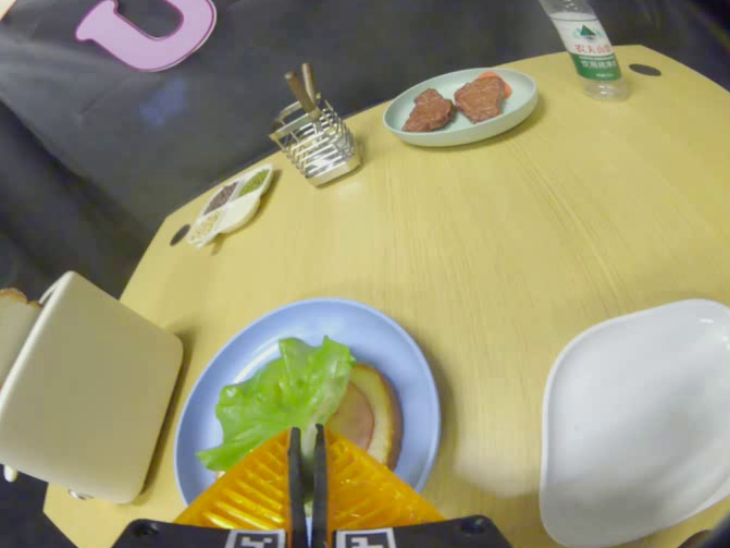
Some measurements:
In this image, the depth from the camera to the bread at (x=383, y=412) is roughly 19.0 centimeters.
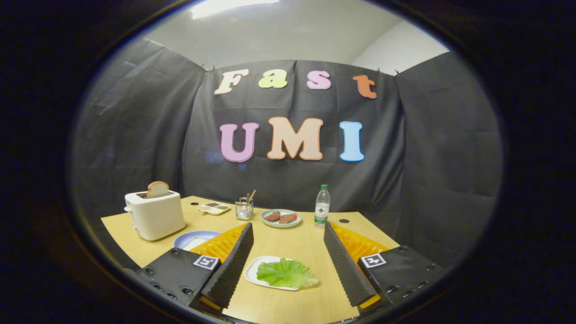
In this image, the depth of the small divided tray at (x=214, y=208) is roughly 75.1 centimeters.
